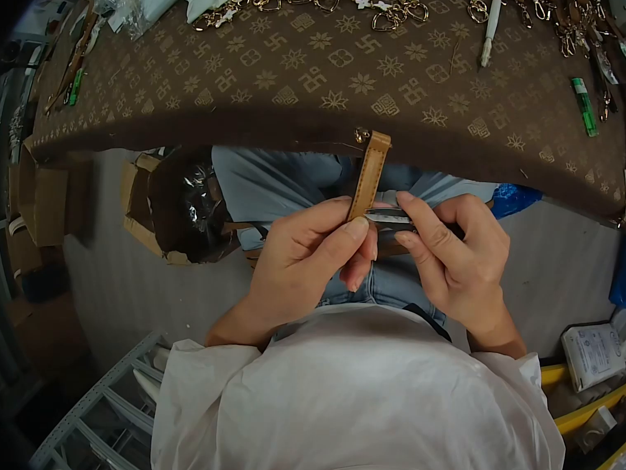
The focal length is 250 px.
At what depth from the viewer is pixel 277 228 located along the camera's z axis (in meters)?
0.17

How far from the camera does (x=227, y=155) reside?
1.497 ft

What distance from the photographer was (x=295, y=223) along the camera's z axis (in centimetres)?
16.4

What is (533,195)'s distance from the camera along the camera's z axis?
2.159ft

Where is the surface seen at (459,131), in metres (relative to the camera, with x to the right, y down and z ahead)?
(0.135, -0.099, 0.195)

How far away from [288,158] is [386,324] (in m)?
0.38

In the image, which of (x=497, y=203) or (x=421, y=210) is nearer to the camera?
(x=421, y=210)

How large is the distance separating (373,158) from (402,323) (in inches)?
7.91

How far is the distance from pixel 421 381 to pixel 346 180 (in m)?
0.64

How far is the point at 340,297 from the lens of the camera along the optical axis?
13.90 inches

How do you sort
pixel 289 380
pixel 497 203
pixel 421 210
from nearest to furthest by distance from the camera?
pixel 421 210
pixel 289 380
pixel 497 203

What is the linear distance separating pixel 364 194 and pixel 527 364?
258 mm

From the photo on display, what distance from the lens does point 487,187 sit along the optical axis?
1.190ft

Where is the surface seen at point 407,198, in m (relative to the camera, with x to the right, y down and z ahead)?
(0.064, -0.025, 0.163)

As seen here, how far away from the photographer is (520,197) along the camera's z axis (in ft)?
2.22

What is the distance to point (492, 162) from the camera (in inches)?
8.32

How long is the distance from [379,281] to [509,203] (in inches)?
29.12

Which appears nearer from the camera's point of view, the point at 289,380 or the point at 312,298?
the point at 312,298

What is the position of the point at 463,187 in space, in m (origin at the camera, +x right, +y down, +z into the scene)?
(0.250, -0.082, 0.365)

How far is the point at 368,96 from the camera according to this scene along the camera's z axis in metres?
0.20

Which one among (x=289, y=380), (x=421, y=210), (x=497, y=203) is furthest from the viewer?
(x=497, y=203)

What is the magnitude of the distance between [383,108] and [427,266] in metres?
0.14

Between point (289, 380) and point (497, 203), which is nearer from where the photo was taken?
point (289, 380)
